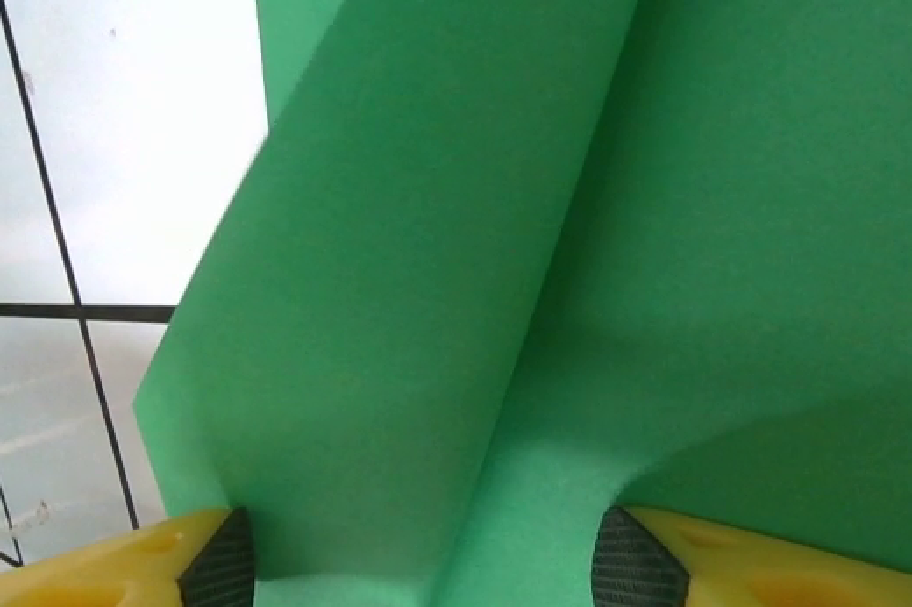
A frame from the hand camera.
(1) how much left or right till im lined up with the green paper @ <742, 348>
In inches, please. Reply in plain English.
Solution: The horizontal offset in the image from the tool tip to the green paper @ <742, 348> is 1.3 in to the right.
